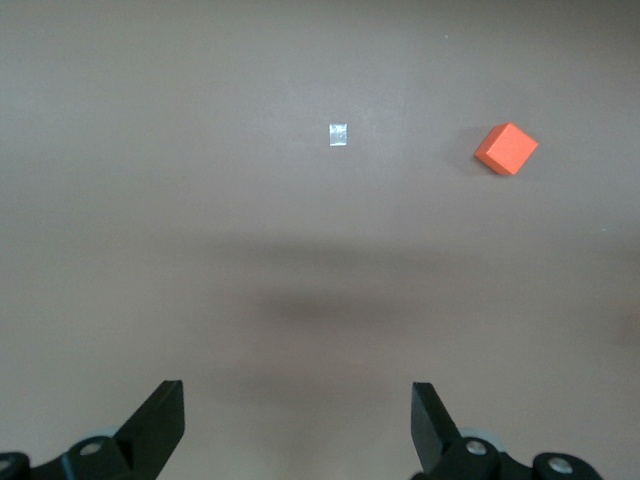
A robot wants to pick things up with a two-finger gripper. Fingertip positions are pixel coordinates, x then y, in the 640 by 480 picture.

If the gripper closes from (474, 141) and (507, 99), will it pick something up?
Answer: No

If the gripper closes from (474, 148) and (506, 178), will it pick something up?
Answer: Yes

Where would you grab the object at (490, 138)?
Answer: [[488, 122], [504, 180]]

